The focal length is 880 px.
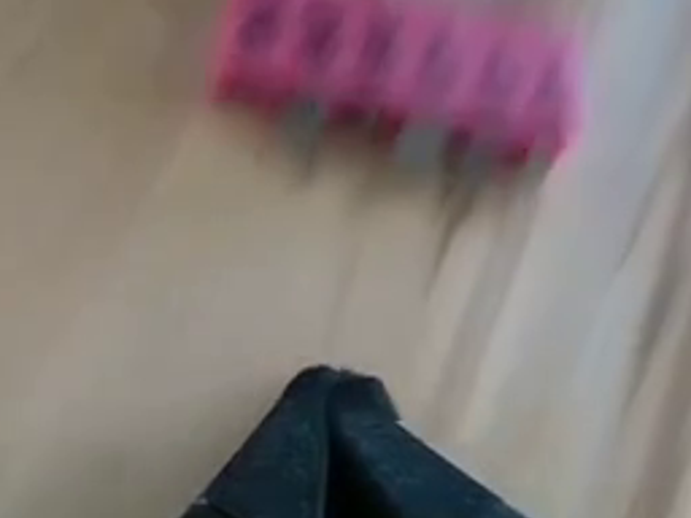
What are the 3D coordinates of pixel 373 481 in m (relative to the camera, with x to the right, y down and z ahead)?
(0.002, 0.021, 0.081)

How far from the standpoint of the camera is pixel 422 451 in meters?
0.088

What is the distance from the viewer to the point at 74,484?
0.305 feet

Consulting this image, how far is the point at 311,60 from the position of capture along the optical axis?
0.111 m

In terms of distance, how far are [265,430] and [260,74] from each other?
4.4 centimetres

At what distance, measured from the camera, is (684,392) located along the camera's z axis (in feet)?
0.389

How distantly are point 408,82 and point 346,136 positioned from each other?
0.010m

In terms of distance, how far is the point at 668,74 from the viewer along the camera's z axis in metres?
0.137

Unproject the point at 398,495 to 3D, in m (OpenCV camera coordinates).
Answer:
(0.004, 0.021, 0.078)

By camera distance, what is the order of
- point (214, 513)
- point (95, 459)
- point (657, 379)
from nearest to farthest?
1. point (214, 513)
2. point (95, 459)
3. point (657, 379)

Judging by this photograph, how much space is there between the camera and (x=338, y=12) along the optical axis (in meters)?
0.114

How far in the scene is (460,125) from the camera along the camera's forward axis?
116mm

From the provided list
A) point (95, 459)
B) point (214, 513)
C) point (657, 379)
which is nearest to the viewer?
point (214, 513)

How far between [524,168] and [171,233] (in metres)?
0.049

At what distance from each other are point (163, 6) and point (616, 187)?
66mm

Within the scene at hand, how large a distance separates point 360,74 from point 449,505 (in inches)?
2.27

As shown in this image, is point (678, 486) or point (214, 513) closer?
point (214, 513)

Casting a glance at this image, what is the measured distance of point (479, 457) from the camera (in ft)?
0.352

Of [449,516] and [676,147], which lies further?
[676,147]

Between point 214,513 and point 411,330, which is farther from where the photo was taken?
point 411,330

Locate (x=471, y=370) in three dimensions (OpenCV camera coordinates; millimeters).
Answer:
(15, 14, 110)

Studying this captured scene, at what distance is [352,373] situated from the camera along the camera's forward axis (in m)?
0.108
